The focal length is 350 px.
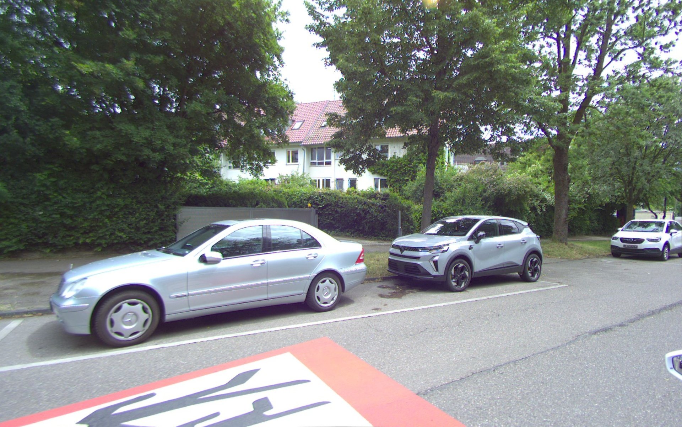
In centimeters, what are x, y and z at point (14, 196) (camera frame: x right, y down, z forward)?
(-793, -45, 842)

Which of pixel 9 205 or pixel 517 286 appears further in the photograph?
pixel 9 205

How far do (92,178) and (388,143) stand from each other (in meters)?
23.1

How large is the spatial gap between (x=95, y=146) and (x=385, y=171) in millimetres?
22733

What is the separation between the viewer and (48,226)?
8901 mm

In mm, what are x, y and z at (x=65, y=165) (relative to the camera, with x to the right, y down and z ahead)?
(-7089, -1234, 8904)

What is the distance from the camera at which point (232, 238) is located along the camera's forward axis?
6.11 metres

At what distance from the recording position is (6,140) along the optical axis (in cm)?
776

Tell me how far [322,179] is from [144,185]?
72.7 feet

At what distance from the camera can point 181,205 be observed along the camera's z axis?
10.9 meters

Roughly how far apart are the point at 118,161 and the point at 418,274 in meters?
8.24

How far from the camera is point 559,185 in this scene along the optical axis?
14986 millimetres

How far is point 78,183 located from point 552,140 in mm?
17108

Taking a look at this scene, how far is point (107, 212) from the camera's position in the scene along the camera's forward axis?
9506mm

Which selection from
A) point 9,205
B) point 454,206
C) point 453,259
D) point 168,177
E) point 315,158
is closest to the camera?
point 453,259

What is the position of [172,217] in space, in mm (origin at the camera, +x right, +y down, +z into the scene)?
(-5144, 37, 10532)

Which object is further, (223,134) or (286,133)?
(223,134)

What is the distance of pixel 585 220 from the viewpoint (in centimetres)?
2575

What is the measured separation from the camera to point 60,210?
29.3 ft

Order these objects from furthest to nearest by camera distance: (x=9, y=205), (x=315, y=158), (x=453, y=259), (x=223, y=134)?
(x=315, y=158) → (x=223, y=134) → (x=9, y=205) → (x=453, y=259)

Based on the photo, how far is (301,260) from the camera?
17.5 ft

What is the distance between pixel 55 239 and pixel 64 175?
161cm
